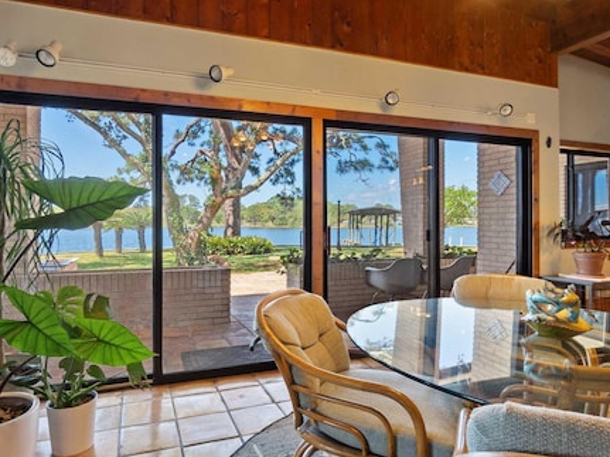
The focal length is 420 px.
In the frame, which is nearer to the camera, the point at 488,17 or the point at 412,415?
the point at 412,415

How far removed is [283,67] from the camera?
342 cm

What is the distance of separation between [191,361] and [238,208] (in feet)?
4.12

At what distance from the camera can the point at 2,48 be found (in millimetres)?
2557

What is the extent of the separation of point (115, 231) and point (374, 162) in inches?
89.5

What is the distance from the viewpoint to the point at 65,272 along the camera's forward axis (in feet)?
9.53

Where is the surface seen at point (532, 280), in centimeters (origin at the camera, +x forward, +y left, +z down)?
(268, -142, 33)

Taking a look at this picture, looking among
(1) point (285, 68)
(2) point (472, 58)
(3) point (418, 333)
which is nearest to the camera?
(3) point (418, 333)

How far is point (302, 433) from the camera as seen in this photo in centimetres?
153

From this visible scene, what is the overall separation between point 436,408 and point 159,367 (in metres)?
2.11

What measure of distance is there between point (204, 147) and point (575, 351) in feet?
8.89

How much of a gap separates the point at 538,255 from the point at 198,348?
11.6 feet

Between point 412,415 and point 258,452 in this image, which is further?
point 258,452

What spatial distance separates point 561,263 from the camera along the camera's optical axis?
16.6 ft

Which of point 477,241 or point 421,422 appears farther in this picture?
point 477,241

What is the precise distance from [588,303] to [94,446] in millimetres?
4460

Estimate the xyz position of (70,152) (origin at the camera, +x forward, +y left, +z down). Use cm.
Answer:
(287, 161, -52)

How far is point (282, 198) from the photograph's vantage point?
3.54 m

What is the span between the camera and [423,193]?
13.4 ft

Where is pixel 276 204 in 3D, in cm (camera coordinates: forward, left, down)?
(353, 24, -19)

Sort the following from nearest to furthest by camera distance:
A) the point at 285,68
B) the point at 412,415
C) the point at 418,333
the point at 412,415 < the point at 418,333 < the point at 285,68

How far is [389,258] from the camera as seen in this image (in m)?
4.00

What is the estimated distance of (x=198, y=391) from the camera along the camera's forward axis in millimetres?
2883
